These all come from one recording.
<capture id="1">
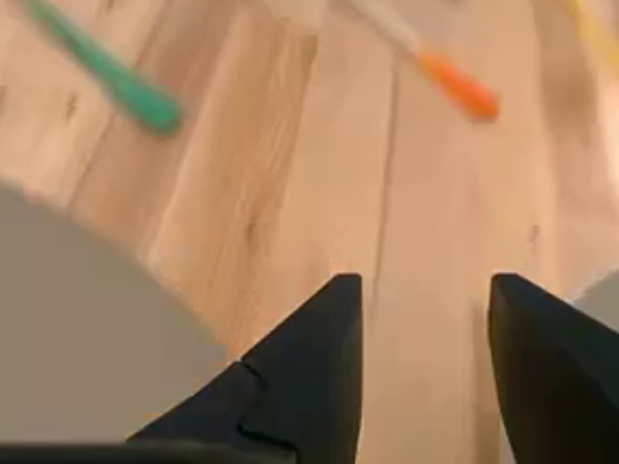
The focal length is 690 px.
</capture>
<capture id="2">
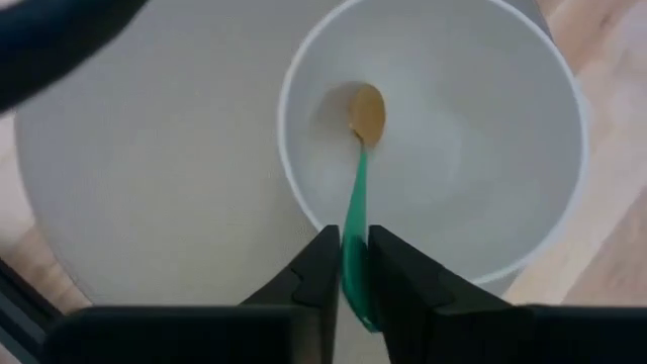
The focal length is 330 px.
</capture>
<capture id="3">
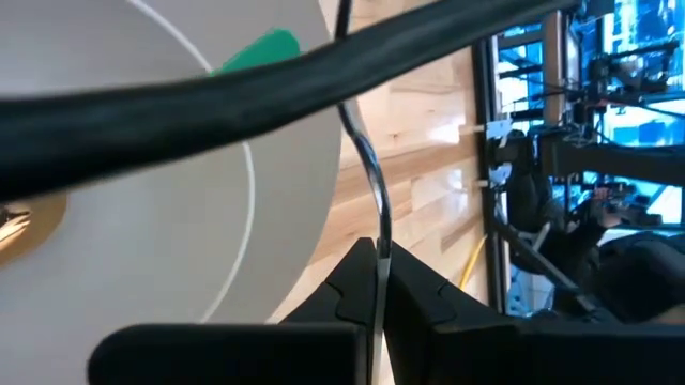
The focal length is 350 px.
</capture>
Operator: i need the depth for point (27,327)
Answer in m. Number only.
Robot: 0.162
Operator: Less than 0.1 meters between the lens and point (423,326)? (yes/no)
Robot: yes
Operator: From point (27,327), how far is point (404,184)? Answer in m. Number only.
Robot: 0.372
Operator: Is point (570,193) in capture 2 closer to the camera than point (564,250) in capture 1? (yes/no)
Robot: yes
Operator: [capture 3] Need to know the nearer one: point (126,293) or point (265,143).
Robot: point (126,293)
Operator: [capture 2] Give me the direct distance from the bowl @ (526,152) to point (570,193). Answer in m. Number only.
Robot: 0.036
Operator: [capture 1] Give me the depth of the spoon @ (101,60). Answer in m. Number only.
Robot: 0.311
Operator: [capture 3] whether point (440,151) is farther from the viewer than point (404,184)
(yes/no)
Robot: yes
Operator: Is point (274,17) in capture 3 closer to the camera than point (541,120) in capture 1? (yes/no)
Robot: yes
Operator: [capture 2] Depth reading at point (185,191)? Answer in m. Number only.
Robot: 0.217
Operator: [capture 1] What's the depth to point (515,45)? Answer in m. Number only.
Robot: 0.422
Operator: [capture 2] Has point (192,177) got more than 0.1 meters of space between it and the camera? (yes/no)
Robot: yes
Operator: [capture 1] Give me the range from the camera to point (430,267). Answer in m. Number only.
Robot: 0.297
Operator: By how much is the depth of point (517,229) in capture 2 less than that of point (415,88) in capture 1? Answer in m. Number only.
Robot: 0.186
